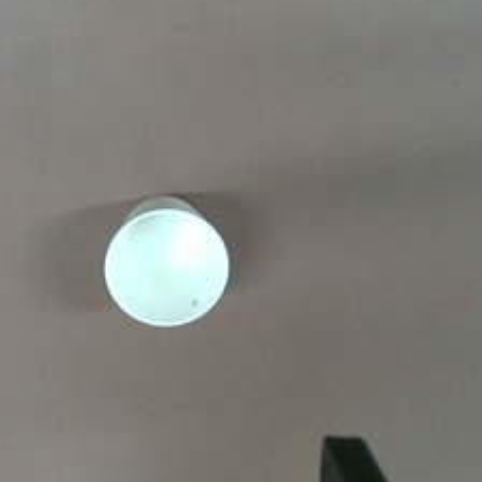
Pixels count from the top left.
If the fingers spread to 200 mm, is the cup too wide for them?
No.

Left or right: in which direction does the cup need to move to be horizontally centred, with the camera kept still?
right

